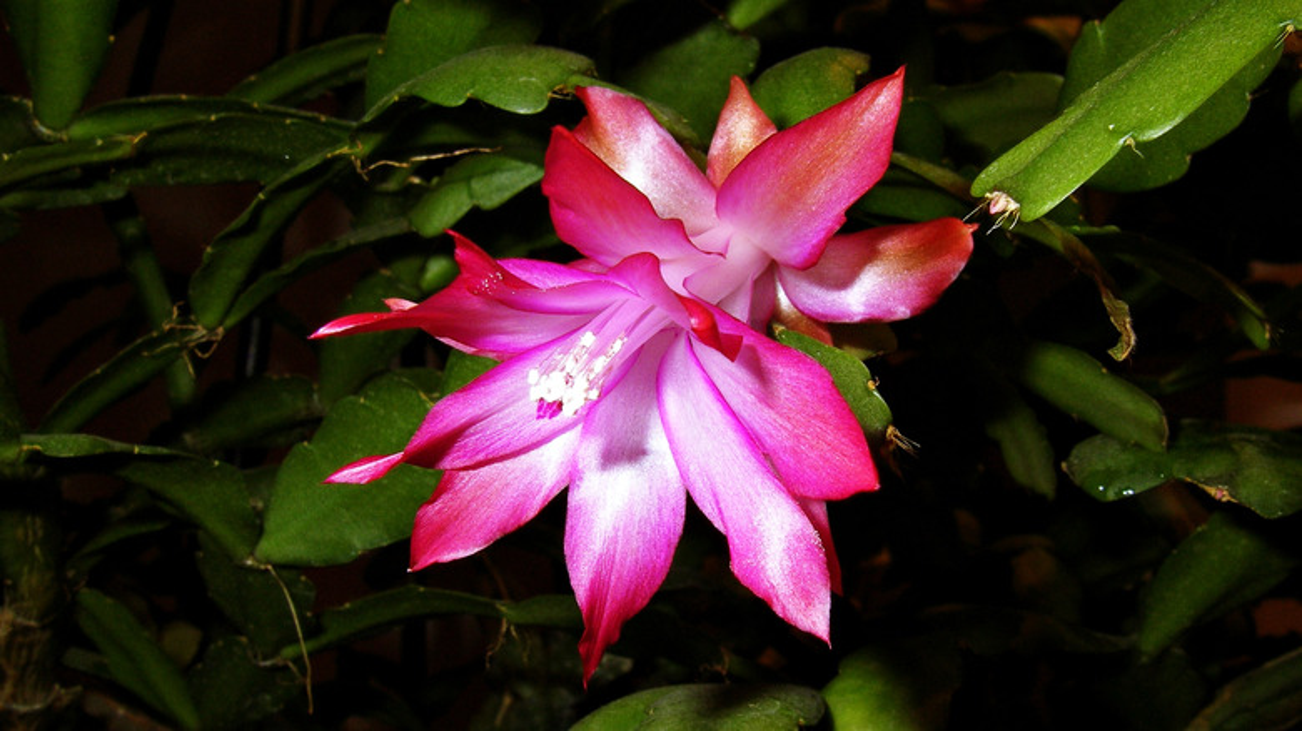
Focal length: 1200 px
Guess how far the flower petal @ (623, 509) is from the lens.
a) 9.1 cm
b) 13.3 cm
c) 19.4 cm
b) 13.3 cm
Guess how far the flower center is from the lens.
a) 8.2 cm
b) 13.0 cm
b) 13.0 cm
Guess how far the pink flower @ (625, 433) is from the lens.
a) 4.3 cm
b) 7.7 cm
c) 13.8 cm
c) 13.8 cm
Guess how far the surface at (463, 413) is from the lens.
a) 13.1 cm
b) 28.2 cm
a) 13.1 cm
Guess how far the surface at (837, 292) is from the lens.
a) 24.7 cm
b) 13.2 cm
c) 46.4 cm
b) 13.2 cm
